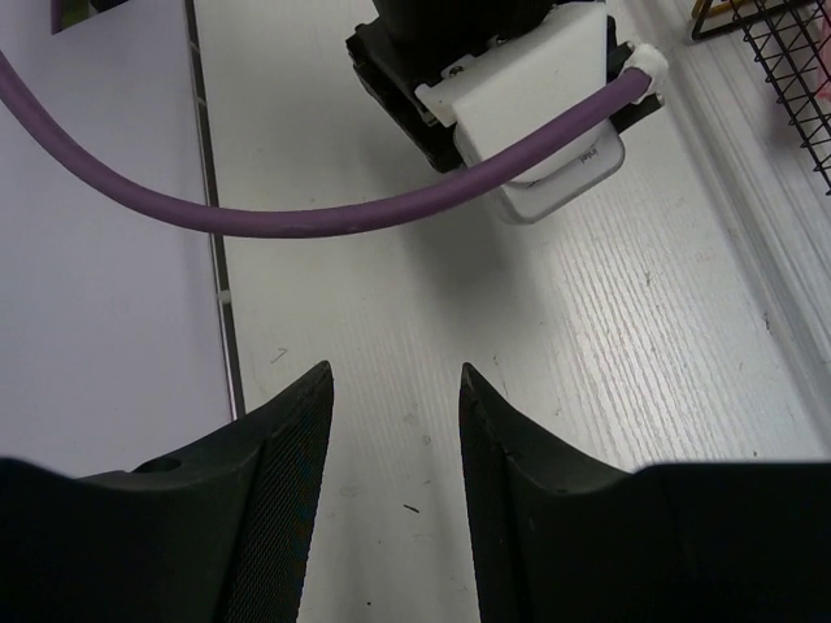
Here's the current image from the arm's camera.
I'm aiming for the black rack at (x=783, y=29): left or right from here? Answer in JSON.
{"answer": "right"}
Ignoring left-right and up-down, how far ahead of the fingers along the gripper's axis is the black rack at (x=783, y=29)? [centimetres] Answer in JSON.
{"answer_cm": 23.2}
